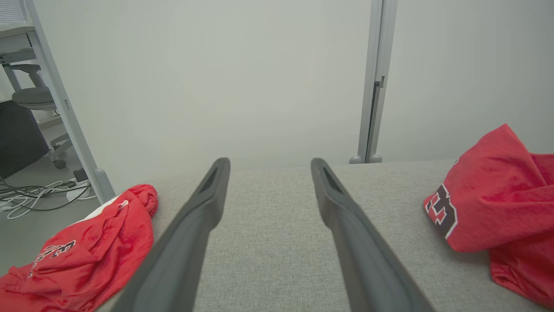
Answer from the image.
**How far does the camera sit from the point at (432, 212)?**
Around 26.0 centimetres.

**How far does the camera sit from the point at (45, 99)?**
Around 124.8 centimetres.

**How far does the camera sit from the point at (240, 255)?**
Around 25.0 centimetres.

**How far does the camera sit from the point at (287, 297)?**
Around 20.1 centimetres.

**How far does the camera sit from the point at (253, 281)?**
Around 21.9 centimetres.

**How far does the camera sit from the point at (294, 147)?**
Around 72.4 centimetres.

